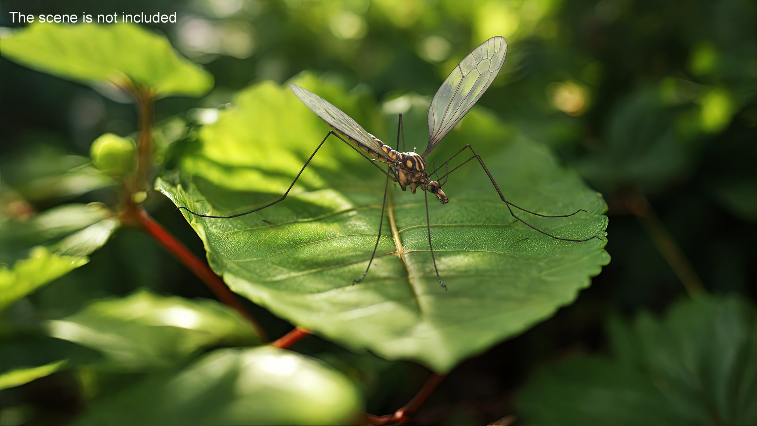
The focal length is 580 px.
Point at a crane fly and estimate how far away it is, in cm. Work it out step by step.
Position in the image: (438, 126)
Opposite edges: (196, 214), (502, 63)
Apparent span = √((502 − 196)² + (214 − 63)²) = 341 px
Actual span ≈ 5.3 cm
Depth = focal length × actual span / apparent span = 580 × 5.3 / 341 = 9.0 cm
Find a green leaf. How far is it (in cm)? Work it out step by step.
Position in the image: (347, 219)
Opposite edges: (160, 180), (596, 273)
Apparent span = √((596 − 160)² + (273 − 180)²) = 446 px
Actual span ≈ 5.6 cm
Depth = focal length × actual span / apparent span = 580 × 5.6 / 446 = 7.3 cm
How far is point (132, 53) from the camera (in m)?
0.090
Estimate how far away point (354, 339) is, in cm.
5.1
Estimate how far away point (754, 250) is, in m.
0.117
